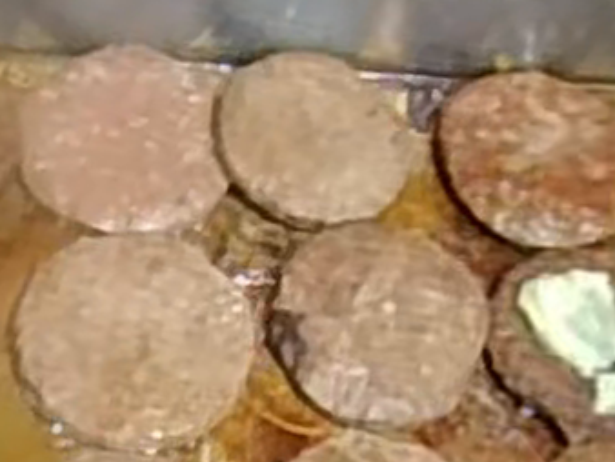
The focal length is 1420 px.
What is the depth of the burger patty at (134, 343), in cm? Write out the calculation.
Edge pixels: (12, 343), (256, 343)
Actual span ≈ 10.4 cm
Span in the image = 256 - 12 = 244 px
Depth = focal length × actual span / span in the image = 1420 × 10.4 / 244 = 60.5 cm
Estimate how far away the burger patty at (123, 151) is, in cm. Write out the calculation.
Edge pixels: (19, 167), (222, 167)
Actual span ≈ 9.3 cm
Span in the image = 222 - 19 = 203 px
Depth = focal length × actual span / span in the image = 1420 × 9.3 / 203 = 65.1 cm
